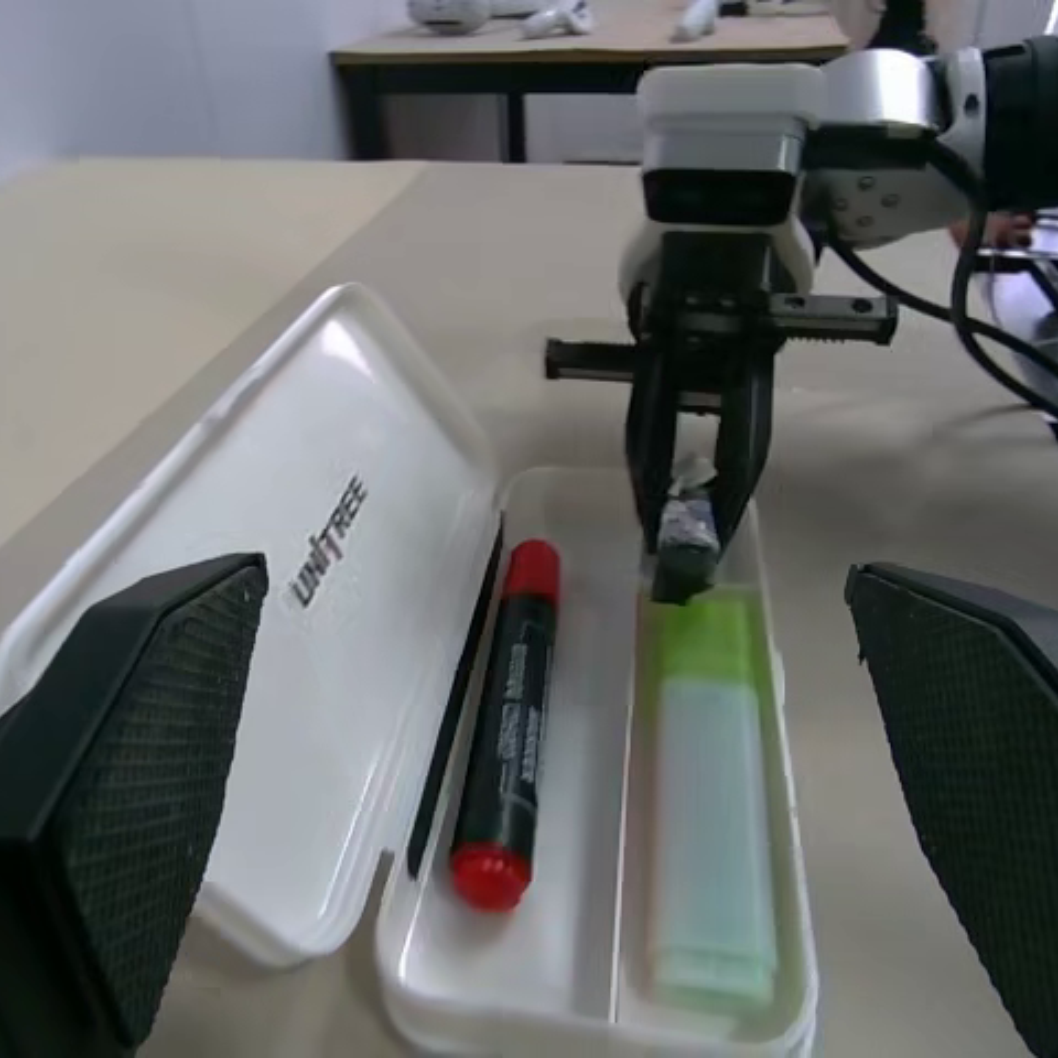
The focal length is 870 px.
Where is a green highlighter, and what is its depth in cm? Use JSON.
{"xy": [715, 924], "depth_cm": 17.1}
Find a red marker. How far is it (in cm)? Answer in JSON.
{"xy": [494, 836], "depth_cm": 18.1}
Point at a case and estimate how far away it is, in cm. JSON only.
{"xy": [342, 463], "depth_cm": 24.1}
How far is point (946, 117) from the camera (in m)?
0.27
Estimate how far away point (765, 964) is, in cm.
16.3
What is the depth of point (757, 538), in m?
0.28
